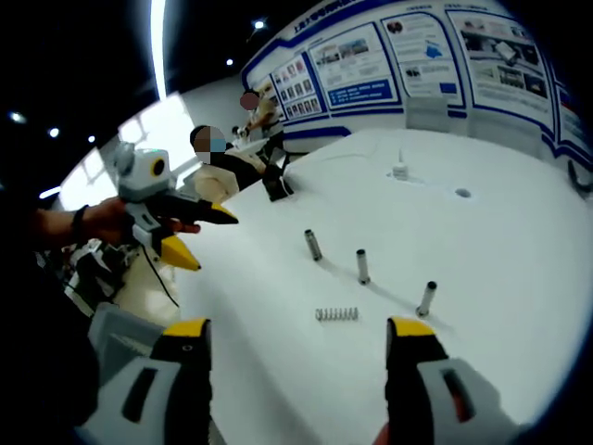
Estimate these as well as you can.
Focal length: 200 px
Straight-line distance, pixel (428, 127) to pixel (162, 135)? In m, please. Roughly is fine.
4.6 m
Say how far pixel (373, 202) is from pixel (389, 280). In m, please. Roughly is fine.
0.2 m
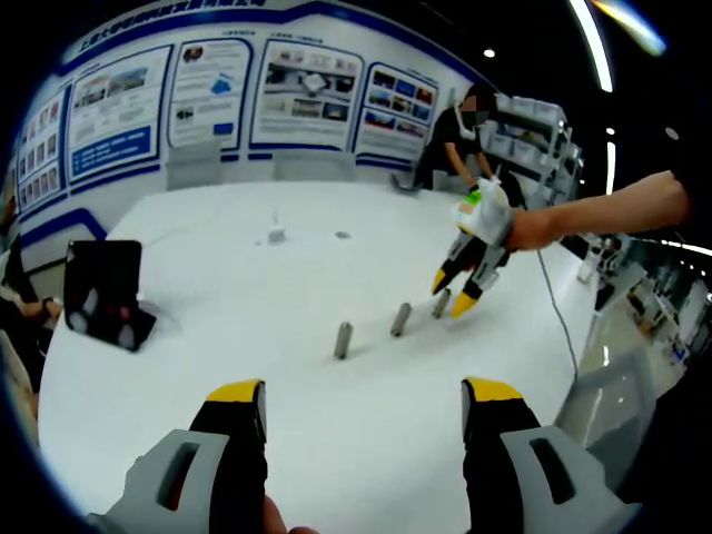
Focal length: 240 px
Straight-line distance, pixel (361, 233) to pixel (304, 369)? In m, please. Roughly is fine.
0.4 m
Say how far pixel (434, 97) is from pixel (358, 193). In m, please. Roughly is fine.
2.2 m
